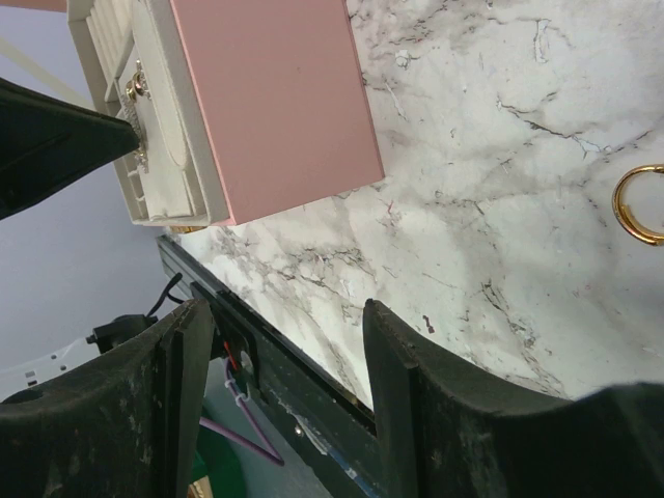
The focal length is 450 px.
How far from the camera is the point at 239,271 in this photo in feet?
1.46

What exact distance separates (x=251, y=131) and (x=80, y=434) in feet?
0.45

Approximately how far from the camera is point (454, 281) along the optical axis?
0.652ft

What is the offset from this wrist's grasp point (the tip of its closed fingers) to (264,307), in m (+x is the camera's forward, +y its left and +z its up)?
(0.269, 0.048, -0.035)

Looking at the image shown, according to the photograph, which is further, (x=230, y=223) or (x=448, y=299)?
(x=448, y=299)

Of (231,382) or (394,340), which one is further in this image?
(231,382)

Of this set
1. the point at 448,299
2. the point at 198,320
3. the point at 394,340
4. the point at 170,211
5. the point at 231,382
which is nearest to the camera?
the point at 394,340

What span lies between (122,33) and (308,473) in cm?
41.9

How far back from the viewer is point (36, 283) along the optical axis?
674mm

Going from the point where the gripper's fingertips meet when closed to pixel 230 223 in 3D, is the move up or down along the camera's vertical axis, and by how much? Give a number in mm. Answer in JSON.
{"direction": "up", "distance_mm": 30}

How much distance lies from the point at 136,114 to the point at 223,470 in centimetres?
65.7

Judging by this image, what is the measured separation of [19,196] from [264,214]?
0.15 meters

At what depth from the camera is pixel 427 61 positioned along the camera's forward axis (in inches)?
6.85

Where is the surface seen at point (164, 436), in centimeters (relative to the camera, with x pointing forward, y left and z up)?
(9.5, 3.7, -4.1)

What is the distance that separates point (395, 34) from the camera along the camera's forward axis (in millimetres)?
183

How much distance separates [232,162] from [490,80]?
0.10 metres

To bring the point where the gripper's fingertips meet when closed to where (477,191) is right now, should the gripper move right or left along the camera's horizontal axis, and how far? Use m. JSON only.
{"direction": "right", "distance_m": 0.070}

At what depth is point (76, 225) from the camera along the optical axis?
0.69 m

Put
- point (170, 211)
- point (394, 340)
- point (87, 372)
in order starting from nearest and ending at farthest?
point (87, 372)
point (394, 340)
point (170, 211)

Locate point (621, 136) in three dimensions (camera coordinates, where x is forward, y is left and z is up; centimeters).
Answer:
(12.8, -7.9, 3.1)

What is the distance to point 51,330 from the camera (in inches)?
27.72

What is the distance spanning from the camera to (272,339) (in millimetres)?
435

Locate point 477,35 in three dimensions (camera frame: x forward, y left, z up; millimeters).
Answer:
(153, -48, 71)

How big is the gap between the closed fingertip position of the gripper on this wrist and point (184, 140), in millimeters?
82

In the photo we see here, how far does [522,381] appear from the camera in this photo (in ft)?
0.61

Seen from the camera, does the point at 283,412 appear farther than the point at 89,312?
No

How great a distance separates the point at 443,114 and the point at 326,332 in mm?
191
